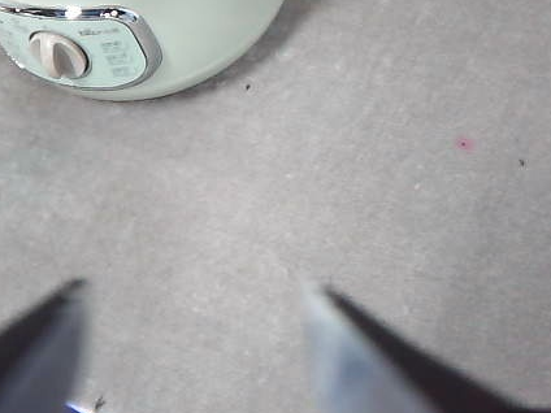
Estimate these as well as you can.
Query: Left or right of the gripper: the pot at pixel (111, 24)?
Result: left
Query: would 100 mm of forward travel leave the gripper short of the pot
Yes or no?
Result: Yes
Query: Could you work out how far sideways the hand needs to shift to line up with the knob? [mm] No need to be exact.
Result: 93 left
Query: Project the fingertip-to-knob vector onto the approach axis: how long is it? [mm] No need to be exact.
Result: 268
